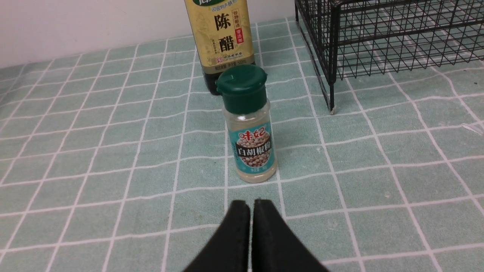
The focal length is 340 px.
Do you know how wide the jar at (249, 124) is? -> 0.035 m
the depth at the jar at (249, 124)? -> 0.267 m
